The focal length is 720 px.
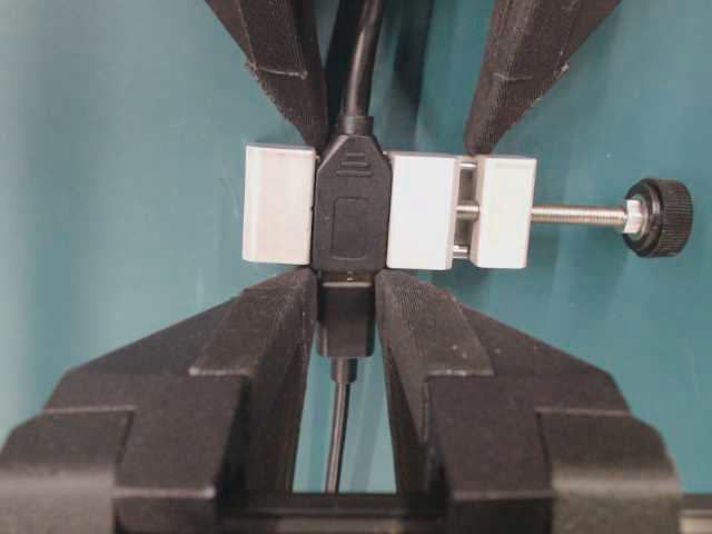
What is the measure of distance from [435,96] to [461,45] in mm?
14

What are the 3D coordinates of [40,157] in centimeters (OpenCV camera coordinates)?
(-7.6, -2.9, 17.6)

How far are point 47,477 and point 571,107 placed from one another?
0.160 m

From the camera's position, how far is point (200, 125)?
0.179 metres

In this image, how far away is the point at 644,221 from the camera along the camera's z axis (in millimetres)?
177

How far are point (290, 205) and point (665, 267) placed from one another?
10.4 cm

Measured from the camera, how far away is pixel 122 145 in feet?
0.582

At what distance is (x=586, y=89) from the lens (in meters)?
0.187

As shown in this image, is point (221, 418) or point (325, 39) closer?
point (221, 418)

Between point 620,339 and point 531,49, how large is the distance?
0.334 ft

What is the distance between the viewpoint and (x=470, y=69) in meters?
0.184

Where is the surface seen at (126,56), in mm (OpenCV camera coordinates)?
(-55, -53, 175)

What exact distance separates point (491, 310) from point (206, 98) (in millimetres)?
92

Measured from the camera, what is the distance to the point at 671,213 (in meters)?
0.172

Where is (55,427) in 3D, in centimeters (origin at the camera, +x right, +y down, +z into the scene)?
(-3.1, 1.6, 7.4)

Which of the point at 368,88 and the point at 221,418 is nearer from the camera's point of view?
the point at 221,418

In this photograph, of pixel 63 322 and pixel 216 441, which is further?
pixel 63 322

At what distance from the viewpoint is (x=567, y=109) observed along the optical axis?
0.187 m

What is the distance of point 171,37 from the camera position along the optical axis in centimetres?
17.5

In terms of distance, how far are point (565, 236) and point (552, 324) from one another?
24 millimetres

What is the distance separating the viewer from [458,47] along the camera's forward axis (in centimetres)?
18.2
